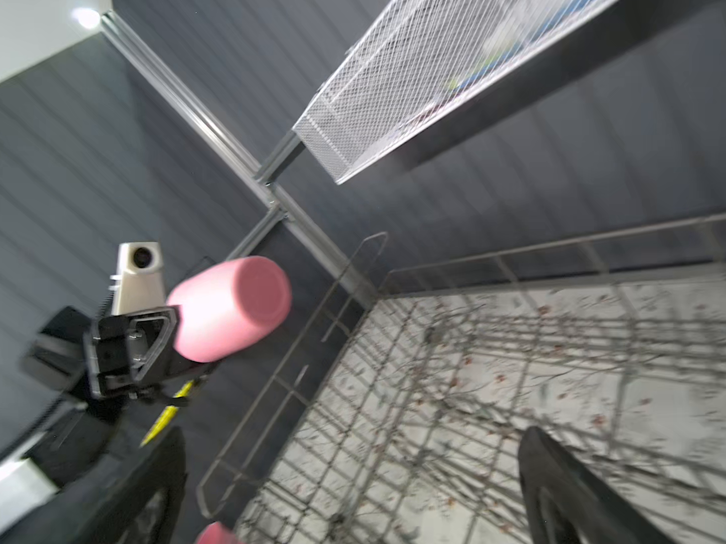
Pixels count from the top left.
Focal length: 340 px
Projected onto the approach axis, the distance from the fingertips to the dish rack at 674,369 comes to 0.201 m.
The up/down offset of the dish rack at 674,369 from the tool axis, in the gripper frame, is 0.179 m down.
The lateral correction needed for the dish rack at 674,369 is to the right.
